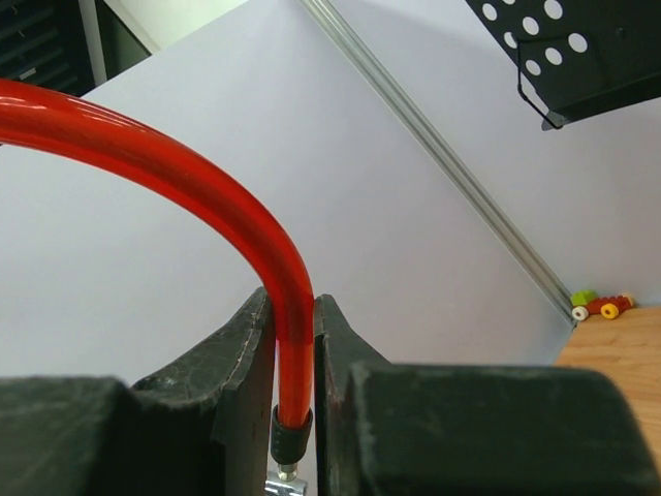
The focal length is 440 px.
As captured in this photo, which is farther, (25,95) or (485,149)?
(485,149)

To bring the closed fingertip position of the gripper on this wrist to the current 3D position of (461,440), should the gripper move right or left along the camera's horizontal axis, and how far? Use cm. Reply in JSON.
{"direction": "right", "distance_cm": 2.1}

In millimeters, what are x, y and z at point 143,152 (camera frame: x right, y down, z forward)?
(-40, -20, 93)

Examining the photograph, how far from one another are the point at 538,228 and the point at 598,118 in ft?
0.903

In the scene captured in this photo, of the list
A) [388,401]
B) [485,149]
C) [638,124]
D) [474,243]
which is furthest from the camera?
[474,243]

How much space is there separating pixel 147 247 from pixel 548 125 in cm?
60.2

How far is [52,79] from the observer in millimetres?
2350

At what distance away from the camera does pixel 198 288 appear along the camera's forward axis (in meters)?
0.716

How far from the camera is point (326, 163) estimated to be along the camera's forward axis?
0.849m

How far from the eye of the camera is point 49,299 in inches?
24.96

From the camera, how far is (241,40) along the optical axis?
83.4 centimetres

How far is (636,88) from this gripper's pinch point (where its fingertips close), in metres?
0.441

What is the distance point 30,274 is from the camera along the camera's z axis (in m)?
0.630

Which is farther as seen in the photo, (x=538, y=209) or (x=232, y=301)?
(x=538, y=209)

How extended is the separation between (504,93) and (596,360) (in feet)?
1.642

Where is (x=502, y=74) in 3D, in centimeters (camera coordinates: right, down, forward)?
(29.0, -29.2, 75.5)

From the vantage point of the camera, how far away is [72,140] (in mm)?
89

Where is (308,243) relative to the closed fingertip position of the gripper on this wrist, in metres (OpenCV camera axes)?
(-0.029, -0.026, 0.655)

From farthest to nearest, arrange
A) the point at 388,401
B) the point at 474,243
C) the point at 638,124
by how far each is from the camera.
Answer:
the point at 474,243, the point at 638,124, the point at 388,401

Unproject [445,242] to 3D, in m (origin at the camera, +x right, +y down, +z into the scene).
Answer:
(0.233, -0.012, 0.914)

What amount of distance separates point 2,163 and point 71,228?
0.139 metres

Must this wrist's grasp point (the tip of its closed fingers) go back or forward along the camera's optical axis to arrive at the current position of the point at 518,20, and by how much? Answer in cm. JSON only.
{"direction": "forward", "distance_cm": 35.5}

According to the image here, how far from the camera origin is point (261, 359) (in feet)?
0.330

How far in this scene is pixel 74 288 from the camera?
64.9 centimetres

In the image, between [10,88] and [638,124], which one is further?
[638,124]

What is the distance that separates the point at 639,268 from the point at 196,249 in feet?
2.563
